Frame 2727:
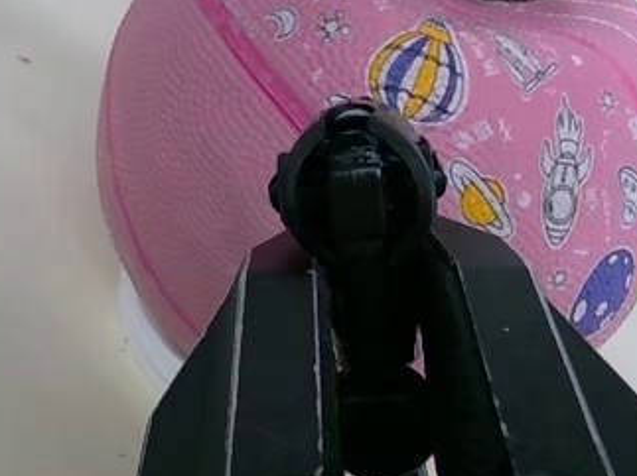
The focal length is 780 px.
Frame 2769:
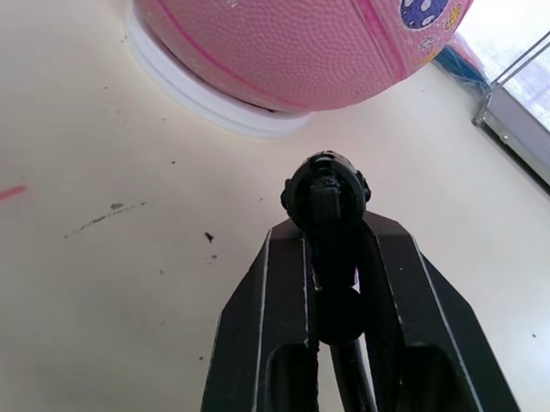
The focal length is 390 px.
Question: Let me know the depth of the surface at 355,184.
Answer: approx. 84 mm

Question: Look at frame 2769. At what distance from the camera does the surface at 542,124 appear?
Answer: approx. 590 mm

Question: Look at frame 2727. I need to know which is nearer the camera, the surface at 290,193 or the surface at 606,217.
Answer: the surface at 290,193

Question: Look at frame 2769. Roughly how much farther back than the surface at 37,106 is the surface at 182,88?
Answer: approx. 46 mm

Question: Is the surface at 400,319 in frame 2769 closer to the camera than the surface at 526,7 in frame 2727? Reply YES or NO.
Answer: YES

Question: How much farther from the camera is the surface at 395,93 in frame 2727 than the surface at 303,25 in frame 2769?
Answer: 23 mm

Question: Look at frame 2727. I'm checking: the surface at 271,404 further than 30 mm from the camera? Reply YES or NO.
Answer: YES

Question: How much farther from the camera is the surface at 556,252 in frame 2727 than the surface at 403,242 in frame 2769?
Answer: 95 mm

